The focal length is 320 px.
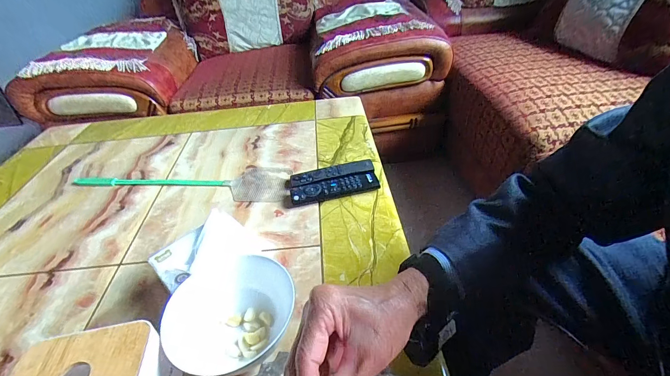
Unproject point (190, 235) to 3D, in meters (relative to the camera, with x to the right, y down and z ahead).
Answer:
(-0.200, 0.065, 0.442)

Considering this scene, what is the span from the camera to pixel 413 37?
46.02 inches

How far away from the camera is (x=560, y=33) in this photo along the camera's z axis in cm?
123.5

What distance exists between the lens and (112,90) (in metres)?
1.133

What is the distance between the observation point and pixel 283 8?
4.965 ft

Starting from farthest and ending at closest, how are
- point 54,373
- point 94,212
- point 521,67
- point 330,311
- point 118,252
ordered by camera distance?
point 521,67 → point 94,212 → point 118,252 → point 54,373 → point 330,311

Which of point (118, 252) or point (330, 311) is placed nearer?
point (330, 311)

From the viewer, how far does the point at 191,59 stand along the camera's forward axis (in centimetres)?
151.0

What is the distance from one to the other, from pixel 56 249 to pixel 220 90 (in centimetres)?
83.0

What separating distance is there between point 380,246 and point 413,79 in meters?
0.929

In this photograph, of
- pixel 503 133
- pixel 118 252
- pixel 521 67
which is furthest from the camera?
pixel 521 67

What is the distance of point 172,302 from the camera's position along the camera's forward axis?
37.1 centimetres

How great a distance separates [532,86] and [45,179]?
53.07 inches

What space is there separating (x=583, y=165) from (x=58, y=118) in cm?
161.5

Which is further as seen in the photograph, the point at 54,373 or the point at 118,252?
the point at 118,252

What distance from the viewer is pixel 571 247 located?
1.232 feet

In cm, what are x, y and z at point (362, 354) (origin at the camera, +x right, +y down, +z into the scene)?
(2.0, 12.1, 23.3)

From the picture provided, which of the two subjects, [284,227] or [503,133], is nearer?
[284,227]

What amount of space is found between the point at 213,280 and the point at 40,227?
16.97 inches

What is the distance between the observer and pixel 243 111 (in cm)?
87.1

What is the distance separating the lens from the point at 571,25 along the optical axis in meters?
1.211

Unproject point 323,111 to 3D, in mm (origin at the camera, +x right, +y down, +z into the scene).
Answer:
(-31, -207, 860)

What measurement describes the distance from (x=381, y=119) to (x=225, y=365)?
1117 millimetres
